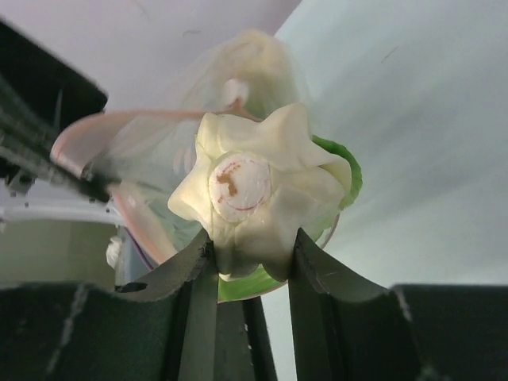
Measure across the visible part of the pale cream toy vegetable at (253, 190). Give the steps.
Real span ≈ 5.8 cm
Endpoints: (205, 228), (314, 144)
Span in the image = √((314 − 205)² + (228 − 144)²) = 138 px
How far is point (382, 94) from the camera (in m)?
0.370
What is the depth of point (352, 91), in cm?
40.9
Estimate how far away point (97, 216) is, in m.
0.481
